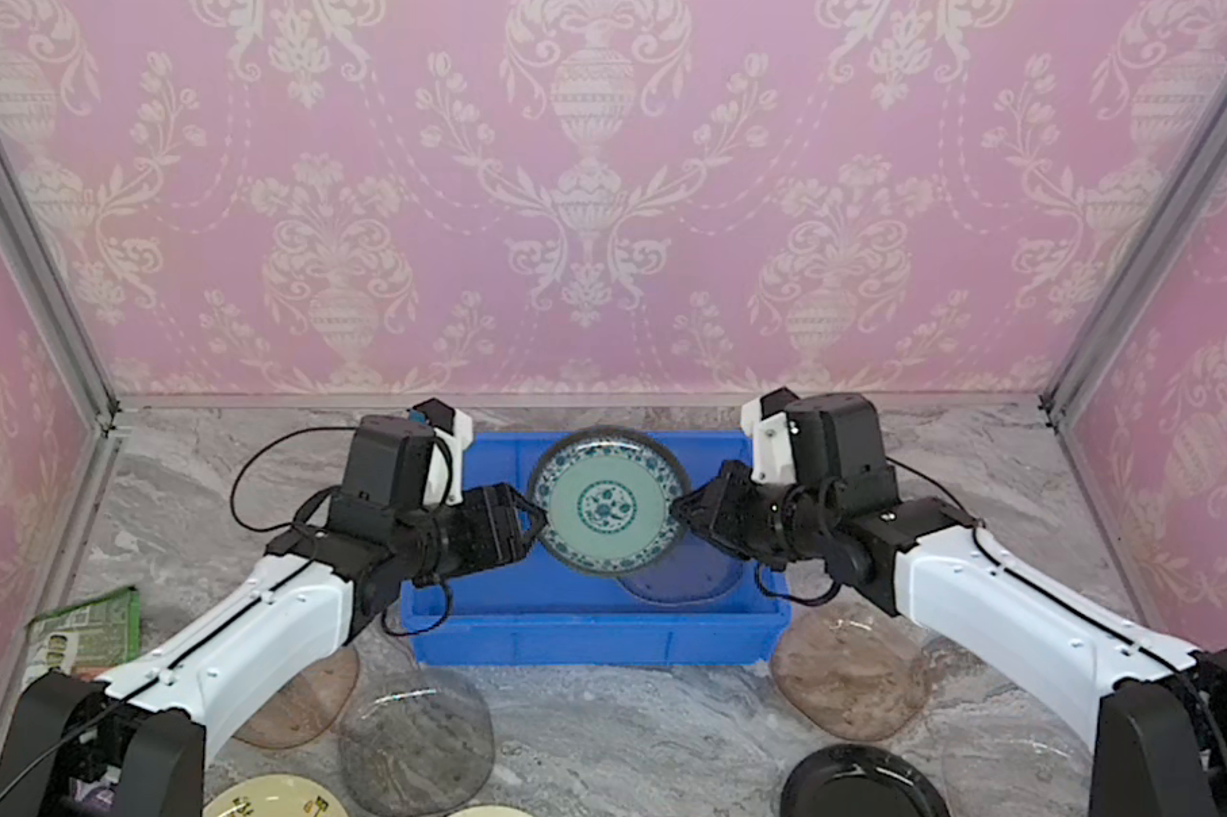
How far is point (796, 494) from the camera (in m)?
0.792
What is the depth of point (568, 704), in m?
0.980
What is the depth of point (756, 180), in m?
1.038
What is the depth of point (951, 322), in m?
1.186
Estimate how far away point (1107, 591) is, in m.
1.062
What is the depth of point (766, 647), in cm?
97.1
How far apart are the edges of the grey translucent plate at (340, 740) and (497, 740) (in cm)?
14.8
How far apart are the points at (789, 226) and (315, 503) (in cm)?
63.4
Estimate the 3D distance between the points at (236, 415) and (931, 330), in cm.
84.5
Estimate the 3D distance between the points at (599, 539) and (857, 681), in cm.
30.7
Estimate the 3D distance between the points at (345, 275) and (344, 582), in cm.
57.9
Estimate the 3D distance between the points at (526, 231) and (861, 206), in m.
0.354
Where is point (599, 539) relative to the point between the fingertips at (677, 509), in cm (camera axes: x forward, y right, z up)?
-0.5, -7.1, -2.7
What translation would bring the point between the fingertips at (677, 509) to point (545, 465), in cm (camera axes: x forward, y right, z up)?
2.0, -12.0, 4.0
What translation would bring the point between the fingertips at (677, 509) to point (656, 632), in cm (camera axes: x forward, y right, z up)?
5.8, -1.1, -12.0
